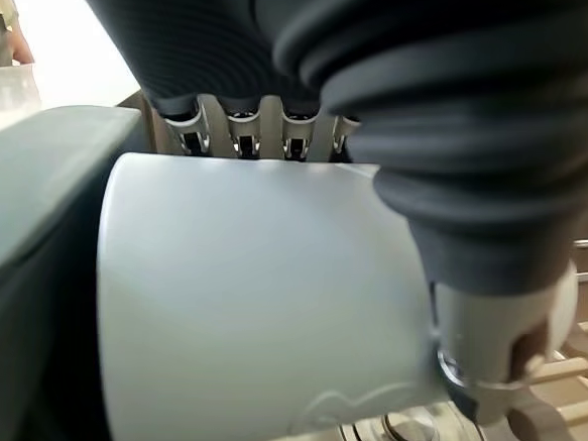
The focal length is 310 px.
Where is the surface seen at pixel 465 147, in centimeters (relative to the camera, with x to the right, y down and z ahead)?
(3.0, -1.3, 5.7)

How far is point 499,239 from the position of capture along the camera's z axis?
63mm

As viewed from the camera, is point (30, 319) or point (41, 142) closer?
point (30, 319)

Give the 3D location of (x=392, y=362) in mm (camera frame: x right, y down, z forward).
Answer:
(30, 44, 95)

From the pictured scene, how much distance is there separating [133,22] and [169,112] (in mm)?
36

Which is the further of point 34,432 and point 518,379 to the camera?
point 518,379

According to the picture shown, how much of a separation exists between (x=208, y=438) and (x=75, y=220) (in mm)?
70

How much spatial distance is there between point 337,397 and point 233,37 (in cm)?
10.0

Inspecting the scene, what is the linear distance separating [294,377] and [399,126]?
0.071 metres

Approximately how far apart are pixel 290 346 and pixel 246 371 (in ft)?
0.045

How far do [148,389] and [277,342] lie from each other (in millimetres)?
35

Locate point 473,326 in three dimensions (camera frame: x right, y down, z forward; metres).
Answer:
(0.046, 0.027, 0.079)

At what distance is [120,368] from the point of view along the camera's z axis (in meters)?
0.078

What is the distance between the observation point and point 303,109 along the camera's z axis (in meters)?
0.109

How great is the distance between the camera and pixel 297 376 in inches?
3.44

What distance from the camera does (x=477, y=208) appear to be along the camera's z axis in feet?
0.198

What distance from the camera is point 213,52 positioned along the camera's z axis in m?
0.077

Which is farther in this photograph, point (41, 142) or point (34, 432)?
point (41, 142)

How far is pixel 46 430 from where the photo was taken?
0.068 m

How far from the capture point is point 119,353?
3.06 inches

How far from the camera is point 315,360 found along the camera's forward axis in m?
0.087
